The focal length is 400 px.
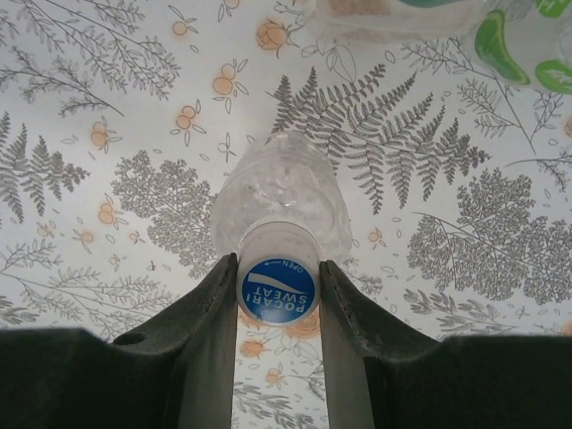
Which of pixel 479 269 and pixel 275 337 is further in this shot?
pixel 479 269

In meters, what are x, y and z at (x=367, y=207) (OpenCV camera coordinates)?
(0.061, -0.005, 0.296)

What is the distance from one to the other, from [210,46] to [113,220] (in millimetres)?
146

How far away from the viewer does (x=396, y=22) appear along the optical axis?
0.248m

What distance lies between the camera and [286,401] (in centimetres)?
35.3

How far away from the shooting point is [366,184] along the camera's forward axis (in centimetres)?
28.9

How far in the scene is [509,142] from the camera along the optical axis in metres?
0.278

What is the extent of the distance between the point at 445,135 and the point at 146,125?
207mm

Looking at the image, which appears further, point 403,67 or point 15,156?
point 15,156

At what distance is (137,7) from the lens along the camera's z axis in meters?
0.243

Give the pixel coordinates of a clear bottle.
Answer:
(281, 189)

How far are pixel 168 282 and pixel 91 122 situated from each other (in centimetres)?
13.4

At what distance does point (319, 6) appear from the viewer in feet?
0.801

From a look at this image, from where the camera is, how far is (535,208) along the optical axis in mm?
297

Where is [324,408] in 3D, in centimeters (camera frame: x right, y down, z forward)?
(0.4, 2.0, 4.0)

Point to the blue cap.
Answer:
(278, 291)

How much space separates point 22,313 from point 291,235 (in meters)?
0.304

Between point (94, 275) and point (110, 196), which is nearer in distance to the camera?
point (110, 196)

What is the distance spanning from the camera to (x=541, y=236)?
307mm
